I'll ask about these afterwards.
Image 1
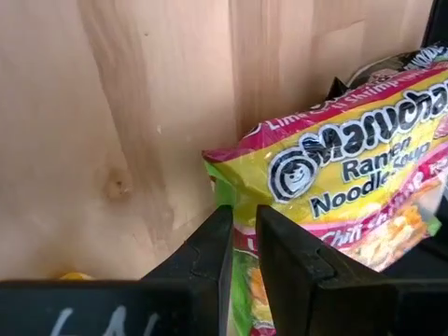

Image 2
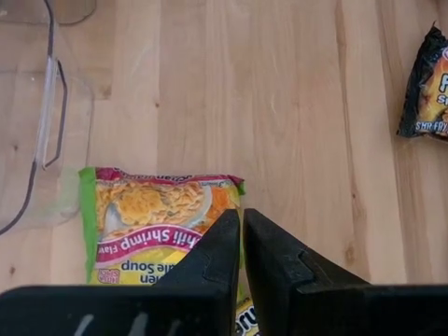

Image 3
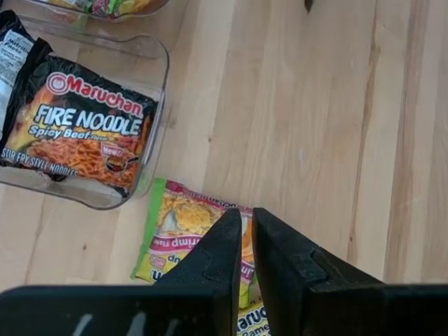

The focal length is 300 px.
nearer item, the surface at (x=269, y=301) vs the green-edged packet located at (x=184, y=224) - The surface at (x=269, y=301)
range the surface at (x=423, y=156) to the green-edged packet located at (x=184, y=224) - 31 centimetres
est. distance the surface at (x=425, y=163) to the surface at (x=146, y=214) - 35 centimetres
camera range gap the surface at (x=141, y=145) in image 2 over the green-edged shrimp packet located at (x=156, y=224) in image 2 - 4 centimetres
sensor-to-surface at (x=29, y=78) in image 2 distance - 29 centimetres
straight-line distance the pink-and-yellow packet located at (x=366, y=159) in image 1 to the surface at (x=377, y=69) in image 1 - 7 centimetres
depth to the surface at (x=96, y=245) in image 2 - 25 centimetres
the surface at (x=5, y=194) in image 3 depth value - 35 centimetres
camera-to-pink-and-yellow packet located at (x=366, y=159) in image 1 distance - 12 centimetres
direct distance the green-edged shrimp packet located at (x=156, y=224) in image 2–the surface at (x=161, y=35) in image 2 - 19 centimetres
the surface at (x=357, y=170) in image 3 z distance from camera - 38 centimetres
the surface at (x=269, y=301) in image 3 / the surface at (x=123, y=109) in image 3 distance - 29 centimetres
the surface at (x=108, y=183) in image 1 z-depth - 9 centimetres
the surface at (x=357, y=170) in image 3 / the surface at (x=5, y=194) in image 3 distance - 43 centimetres
